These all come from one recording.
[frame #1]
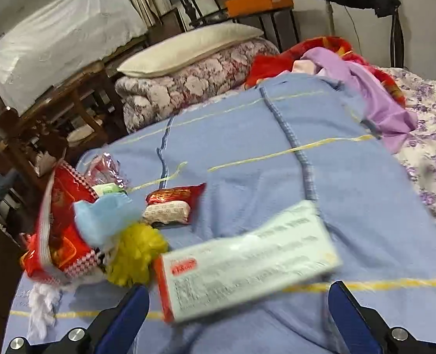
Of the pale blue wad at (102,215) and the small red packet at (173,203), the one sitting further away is the small red packet.
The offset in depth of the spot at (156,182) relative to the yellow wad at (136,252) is 12.0 cm.
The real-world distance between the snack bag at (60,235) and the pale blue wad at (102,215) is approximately 4.0 cm.
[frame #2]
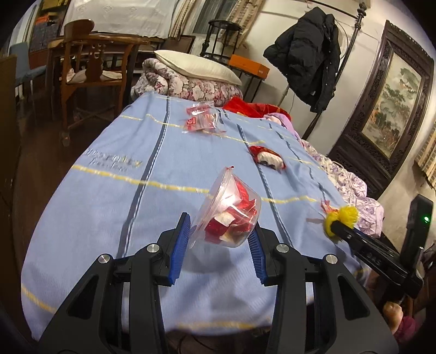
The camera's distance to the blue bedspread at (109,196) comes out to 14.1 cm.
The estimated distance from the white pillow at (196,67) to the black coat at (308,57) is 68.7 cm.
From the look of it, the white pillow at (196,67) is 92.5 cm from the camera.
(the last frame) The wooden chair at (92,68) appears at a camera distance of 57.0 cm.
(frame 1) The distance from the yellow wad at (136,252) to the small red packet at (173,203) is 5.3 cm.
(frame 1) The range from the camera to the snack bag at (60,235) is 13.7 cm.
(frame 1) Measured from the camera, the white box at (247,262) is 13.2 cm away.
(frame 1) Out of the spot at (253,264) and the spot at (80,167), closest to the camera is the spot at (253,264).
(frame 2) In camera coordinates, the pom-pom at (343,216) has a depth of 18.3 cm.
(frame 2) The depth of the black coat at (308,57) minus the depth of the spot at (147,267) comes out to 57.5 cm.
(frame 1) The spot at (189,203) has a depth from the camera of 19.6 cm.
